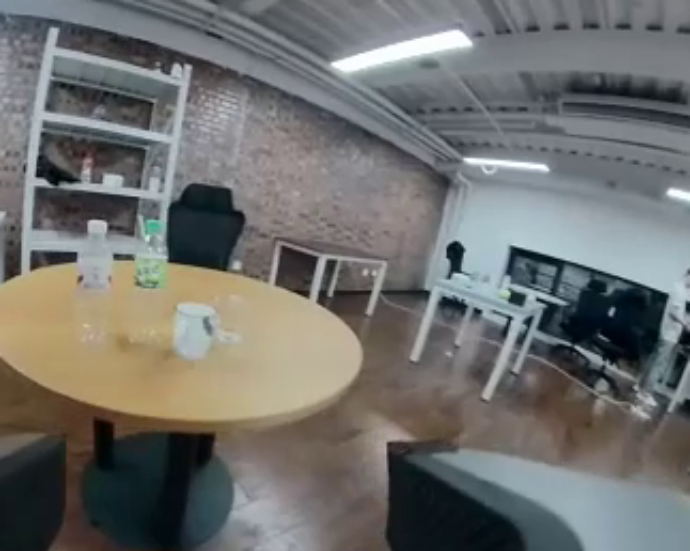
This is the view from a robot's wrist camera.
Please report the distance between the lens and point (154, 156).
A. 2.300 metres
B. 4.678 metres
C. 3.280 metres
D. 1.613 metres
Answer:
A. 2.300 metres
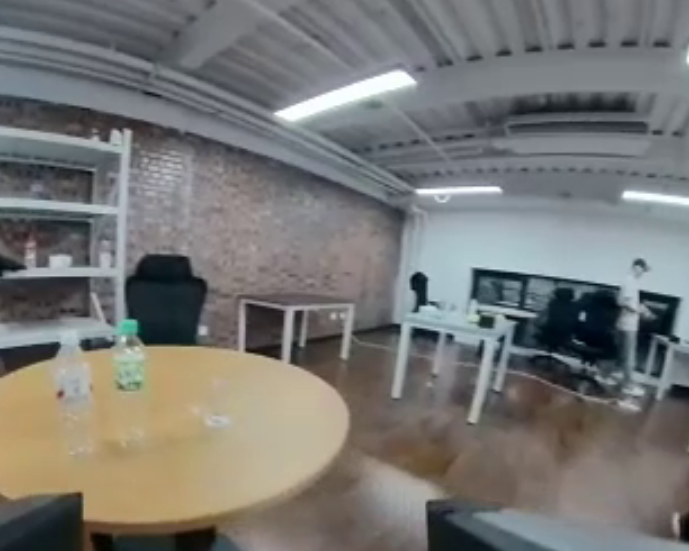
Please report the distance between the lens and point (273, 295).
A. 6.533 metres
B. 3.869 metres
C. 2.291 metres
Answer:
B. 3.869 metres
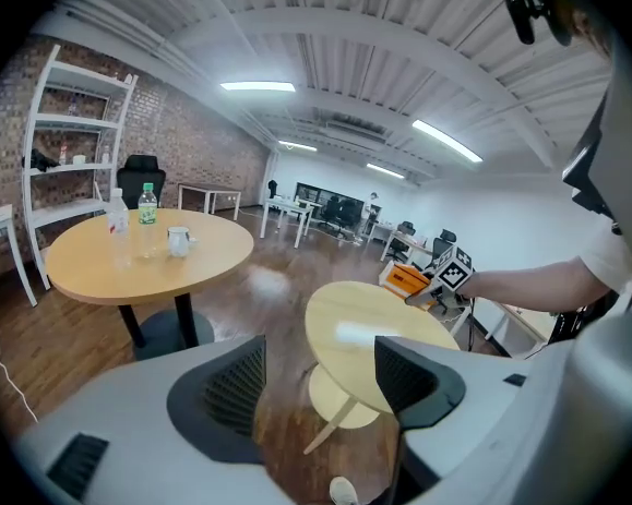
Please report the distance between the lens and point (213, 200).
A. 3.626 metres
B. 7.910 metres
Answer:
A. 3.626 metres
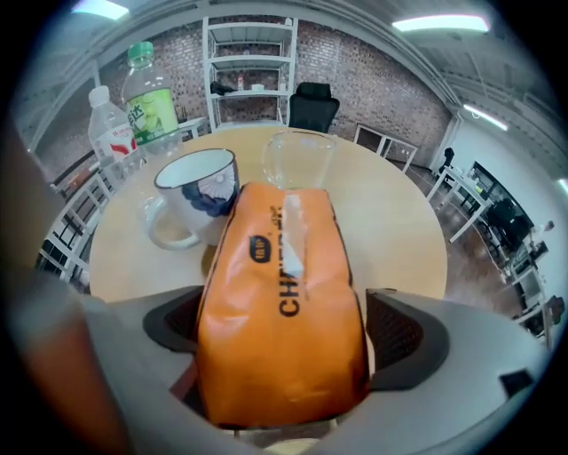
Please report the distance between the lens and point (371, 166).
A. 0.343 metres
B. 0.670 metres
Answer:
A. 0.343 metres
